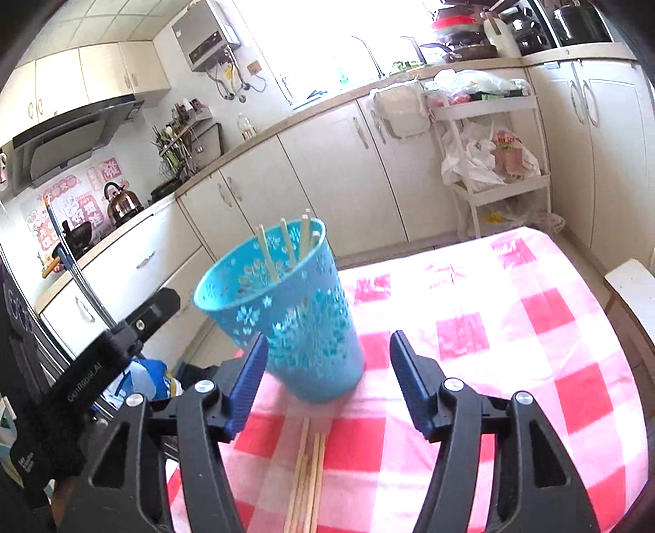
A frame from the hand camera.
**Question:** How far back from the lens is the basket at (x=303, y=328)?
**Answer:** 183 millimeters

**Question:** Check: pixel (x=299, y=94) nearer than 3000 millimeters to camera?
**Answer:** yes

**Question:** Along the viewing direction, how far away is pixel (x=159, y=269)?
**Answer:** 1088 millimeters

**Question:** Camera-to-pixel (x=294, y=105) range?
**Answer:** 1315 millimeters

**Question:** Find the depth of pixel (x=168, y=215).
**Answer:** 1178 millimeters

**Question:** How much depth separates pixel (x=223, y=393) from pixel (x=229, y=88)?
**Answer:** 1176 millimeters

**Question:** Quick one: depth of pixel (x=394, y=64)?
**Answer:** 765 millimeters

